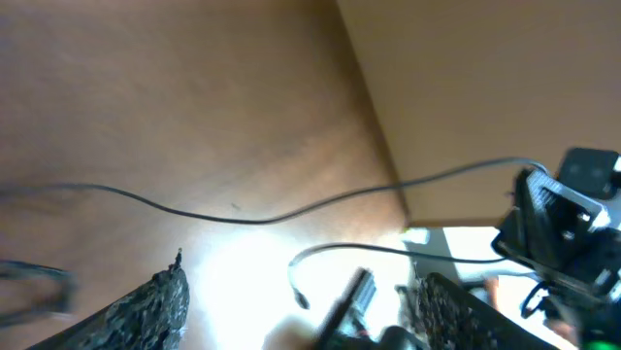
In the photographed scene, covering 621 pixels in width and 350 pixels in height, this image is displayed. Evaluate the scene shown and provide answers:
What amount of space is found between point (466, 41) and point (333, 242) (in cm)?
56.7

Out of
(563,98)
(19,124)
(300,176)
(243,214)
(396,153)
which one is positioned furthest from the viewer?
(396,153)

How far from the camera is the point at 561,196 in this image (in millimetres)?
253

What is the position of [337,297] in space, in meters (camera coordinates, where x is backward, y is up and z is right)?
(-0.625, -0.240, 0.051)

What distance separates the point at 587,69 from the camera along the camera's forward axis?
64.6 centimetres

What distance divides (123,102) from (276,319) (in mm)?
374

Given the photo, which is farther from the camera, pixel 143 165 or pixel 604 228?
pixel 143 165

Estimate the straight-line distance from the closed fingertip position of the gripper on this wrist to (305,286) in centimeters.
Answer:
49.0

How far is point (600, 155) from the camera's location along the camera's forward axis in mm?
293

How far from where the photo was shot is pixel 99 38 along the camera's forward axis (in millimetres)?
357

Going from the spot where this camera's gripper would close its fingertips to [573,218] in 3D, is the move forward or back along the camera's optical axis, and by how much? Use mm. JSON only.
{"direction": "forward", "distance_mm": 164}

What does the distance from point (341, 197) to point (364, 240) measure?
0.13m

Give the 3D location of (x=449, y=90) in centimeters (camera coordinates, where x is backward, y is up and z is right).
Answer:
(-80.5, 21.7, 35.5)

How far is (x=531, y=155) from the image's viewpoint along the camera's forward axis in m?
0.76

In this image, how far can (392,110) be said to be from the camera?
2.974 feet

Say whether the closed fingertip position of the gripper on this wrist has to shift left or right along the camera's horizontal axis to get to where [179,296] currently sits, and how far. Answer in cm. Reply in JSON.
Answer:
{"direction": "left", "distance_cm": 3.7}

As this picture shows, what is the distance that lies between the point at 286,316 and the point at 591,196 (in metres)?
0.43

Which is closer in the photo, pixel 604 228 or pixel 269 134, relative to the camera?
pixel 604 228

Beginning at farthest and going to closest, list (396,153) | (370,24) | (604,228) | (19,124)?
(396,153) → (370,24) → (19,124) → (604,228)

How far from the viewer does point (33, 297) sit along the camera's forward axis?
0.28 meters

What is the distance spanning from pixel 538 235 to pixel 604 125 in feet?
2.04

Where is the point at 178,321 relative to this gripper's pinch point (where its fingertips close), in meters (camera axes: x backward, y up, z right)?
(0.007, -0.007, -0.037)

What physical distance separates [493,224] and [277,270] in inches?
26.25

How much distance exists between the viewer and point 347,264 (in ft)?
2.21

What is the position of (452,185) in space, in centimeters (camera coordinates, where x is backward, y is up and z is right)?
(-89.7, -2.7, 40.3)

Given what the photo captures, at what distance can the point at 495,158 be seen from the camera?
0.81 meters

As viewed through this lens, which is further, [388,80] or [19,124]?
[388,80]
